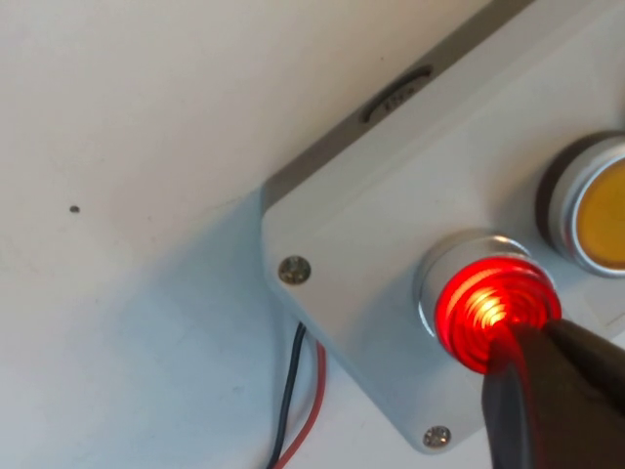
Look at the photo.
Query: Guess how far the point at (506, 342) is from the lens. Report lengths in m.
Result: 0.106
Query: distance the glowing button switch located at (493, 308) and the point at (506, 342)
Report lengths in m.
Result: 0.010
Query: Checking: how far is the glowing button switch located at (493, 308) from my camera right now? Report lengths in m.
Result: 0.114
Query: Next: the point at (286, 62) or the point at (271, 443), which is closer to the camera?
Result: point at (286, 62)
Query: What depth does the camera see the point at (576, 185) at? Report lengths in m.
Result: 0.113
Query: quick q: the point at (204, 420) farther from cam than the point at (452, 401)?
Result: Yes
Query: Where along the depth axis is the point at (209, 106), counting from the camera? Report lengths in m.
Result: 0.177
